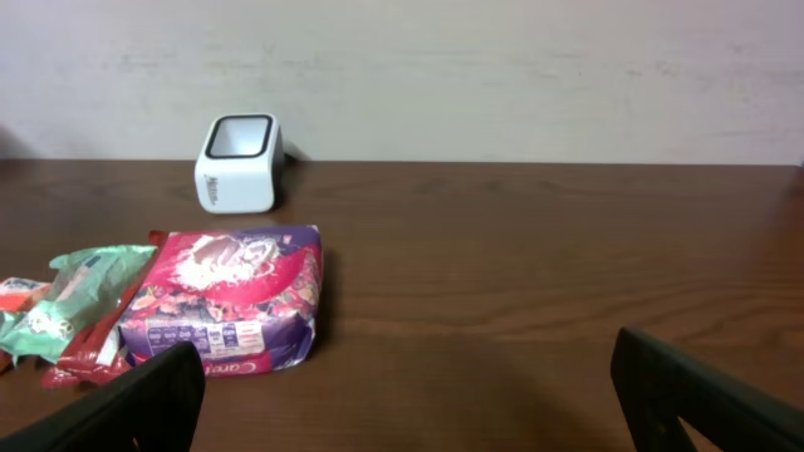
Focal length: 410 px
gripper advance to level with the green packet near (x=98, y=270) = 21.0 cm
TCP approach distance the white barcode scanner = 38.0 cm
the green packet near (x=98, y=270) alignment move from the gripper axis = left 24.6 cm, then down 10.0 cm
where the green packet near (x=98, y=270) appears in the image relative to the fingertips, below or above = above
